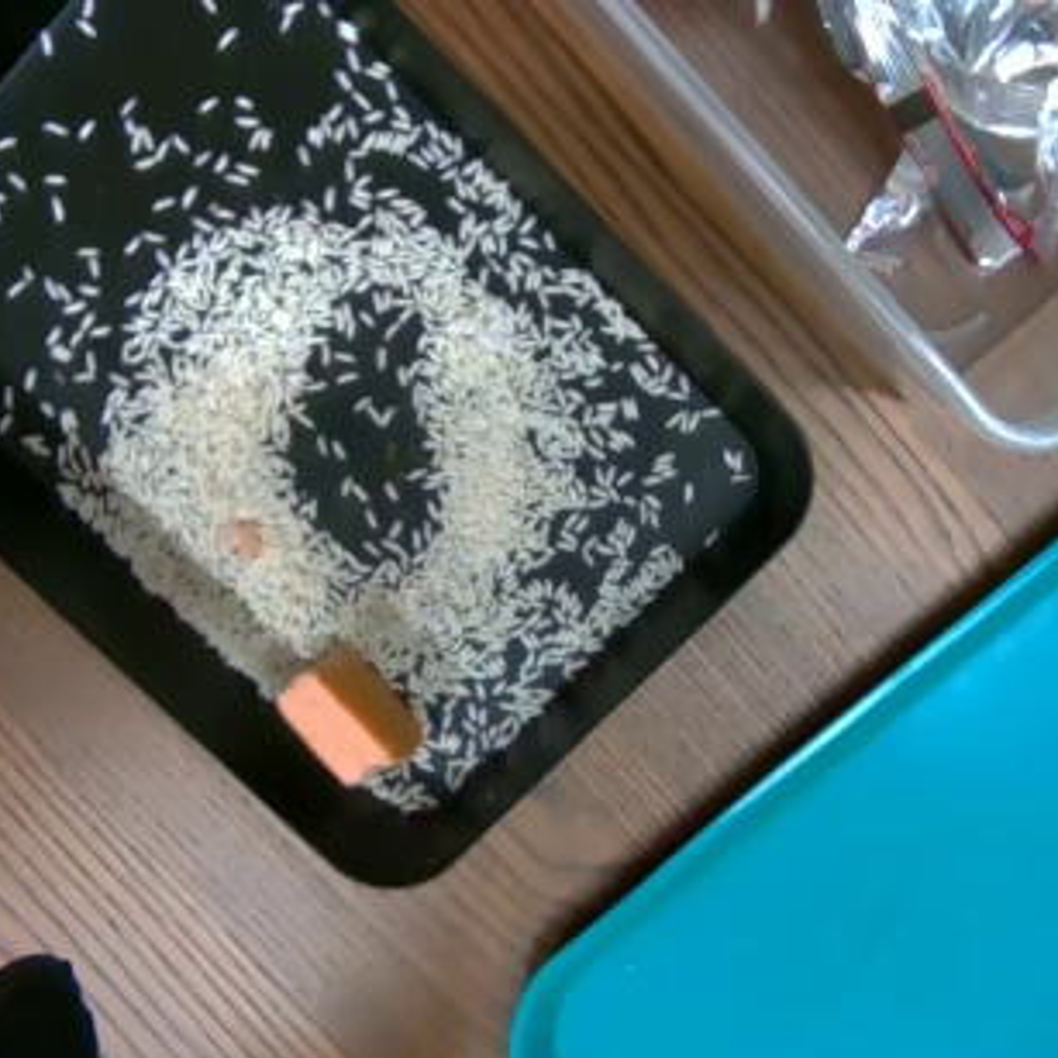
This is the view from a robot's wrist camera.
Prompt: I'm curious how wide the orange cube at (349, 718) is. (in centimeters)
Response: Around 3.6 centimeters, I'd say.

